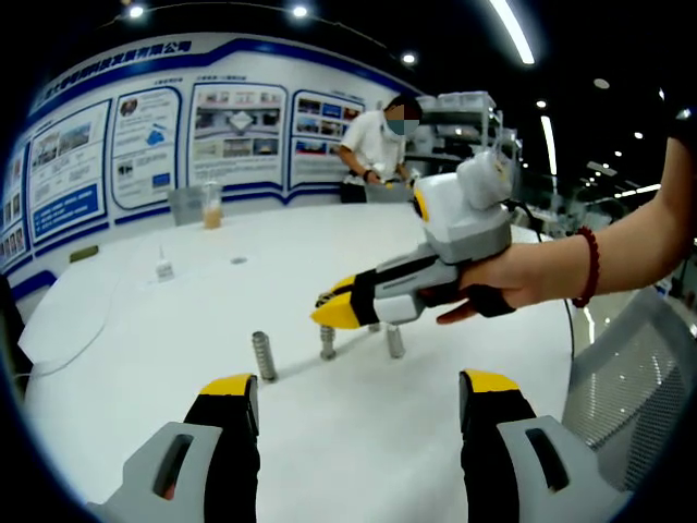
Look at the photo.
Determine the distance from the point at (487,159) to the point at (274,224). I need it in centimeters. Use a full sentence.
The direct distance between the point at (487,159) and the point at (274,224) works out to 76.2 cm.

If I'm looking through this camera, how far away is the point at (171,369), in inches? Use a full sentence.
Relative to the camera, the point at (171,369) sits at a depth of 7.0 in.

